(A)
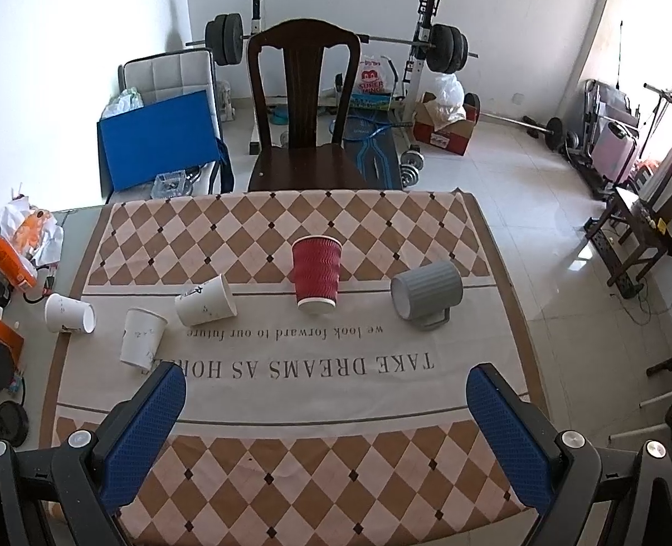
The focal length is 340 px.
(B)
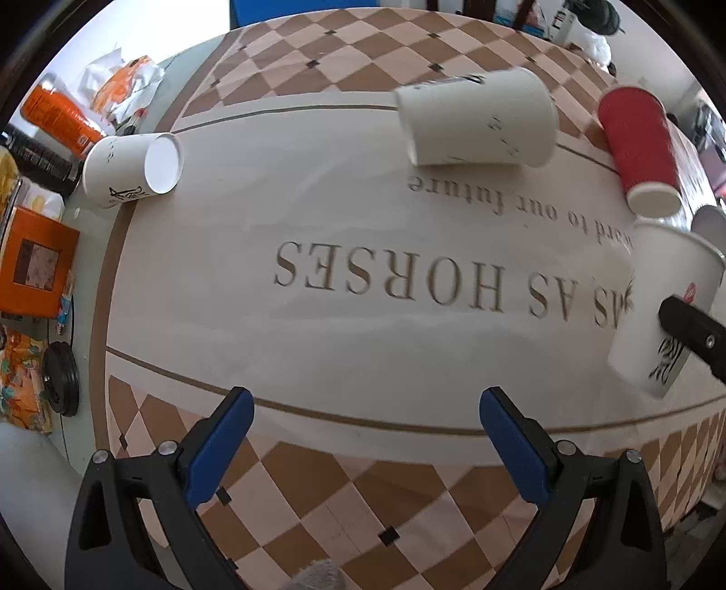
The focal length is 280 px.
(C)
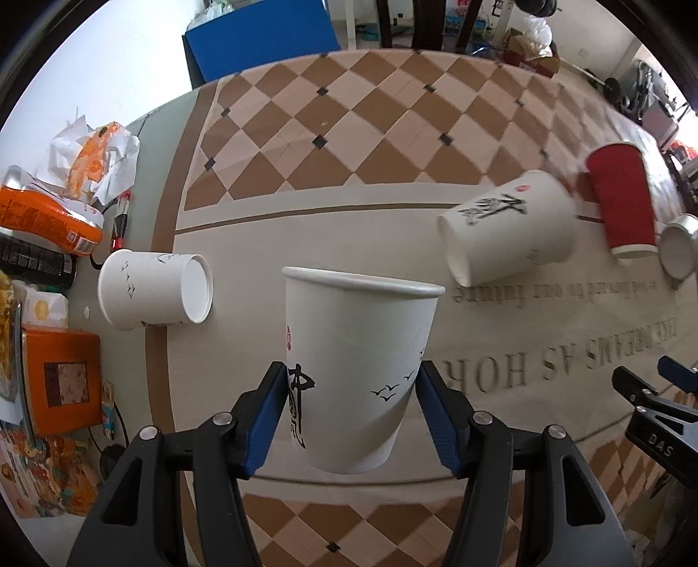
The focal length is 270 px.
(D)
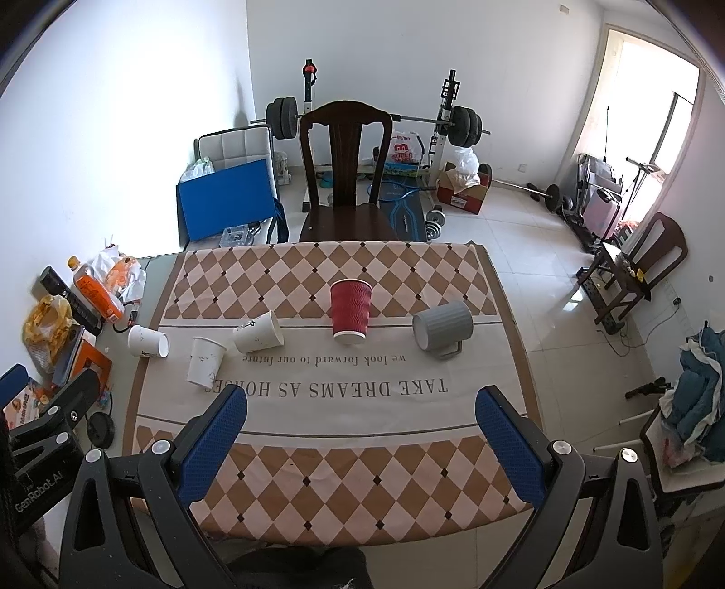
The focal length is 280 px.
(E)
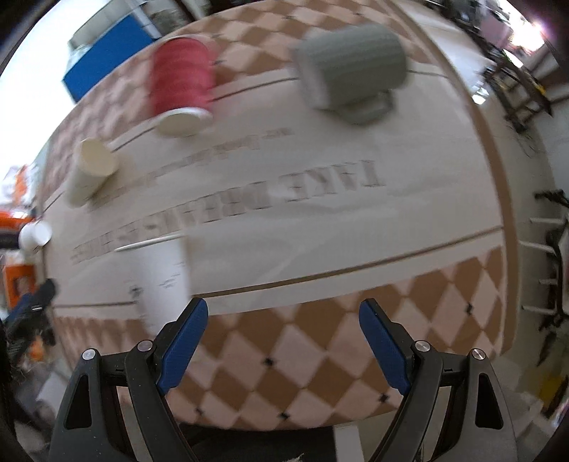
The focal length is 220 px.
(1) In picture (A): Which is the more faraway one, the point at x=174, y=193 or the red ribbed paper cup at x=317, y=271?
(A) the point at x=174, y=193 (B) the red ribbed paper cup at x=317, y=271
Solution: (A) the point at x=174, y=193
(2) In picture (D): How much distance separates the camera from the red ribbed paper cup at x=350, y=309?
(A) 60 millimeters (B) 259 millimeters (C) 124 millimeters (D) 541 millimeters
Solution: (D) 541 millimeters
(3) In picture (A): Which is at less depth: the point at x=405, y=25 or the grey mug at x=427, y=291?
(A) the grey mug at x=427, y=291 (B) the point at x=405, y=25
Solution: (A) the grey mug at x=427, y=291
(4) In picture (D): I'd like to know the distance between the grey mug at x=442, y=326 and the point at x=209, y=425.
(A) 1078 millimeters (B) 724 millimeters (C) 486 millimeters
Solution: (C) 486 millimeters
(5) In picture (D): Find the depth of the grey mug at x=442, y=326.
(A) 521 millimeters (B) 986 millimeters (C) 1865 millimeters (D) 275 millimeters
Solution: (A) 521 millimeters
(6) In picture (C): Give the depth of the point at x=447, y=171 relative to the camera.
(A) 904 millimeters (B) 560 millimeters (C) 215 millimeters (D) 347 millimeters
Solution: (C) 215 millimeters
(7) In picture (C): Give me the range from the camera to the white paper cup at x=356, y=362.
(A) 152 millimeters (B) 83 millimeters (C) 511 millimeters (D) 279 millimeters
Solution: (B) 83 millimeters
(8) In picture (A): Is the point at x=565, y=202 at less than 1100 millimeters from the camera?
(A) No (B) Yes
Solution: (A) No
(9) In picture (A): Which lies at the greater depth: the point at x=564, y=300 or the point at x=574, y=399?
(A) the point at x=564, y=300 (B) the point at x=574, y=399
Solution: (A) the point at x=564, y=300
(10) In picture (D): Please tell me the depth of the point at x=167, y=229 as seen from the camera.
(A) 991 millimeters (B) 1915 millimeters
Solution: (A) 991 millimeters
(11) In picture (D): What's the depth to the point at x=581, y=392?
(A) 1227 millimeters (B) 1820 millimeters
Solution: (A) 1227 millimeters
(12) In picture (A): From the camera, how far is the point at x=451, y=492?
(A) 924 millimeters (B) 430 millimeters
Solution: (B) 430 millimeters
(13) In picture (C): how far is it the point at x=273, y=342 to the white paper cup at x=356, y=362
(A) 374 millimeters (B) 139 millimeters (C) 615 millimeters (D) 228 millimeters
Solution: (B) 139 millimeters
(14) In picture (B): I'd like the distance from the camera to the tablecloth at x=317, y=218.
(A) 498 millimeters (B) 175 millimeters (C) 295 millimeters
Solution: (B) 175 millimeters
